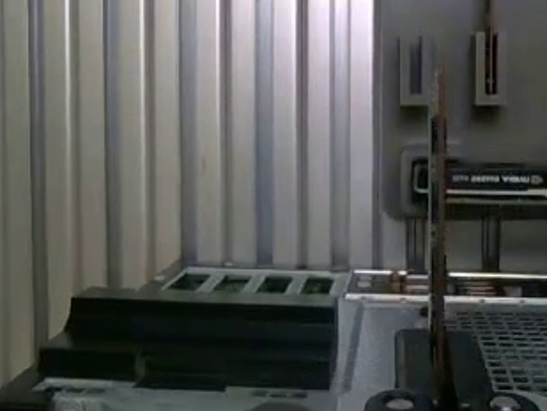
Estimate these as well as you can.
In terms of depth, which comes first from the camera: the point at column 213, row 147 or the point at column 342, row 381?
the point at column 342, row 381
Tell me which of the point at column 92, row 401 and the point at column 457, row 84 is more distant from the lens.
the point at column 457, row 84
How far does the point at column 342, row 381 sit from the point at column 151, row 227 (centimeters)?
approximately 18.3 cm
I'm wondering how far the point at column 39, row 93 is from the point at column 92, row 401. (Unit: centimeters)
approximately 21.3 cm
